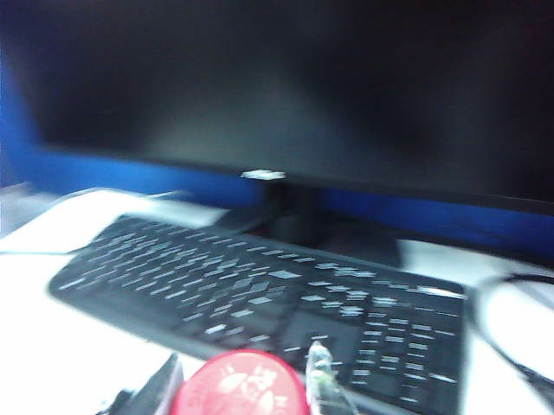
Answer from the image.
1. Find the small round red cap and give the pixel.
240,384
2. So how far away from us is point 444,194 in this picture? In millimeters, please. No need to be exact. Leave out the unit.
323
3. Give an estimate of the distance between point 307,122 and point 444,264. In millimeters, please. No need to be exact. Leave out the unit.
255
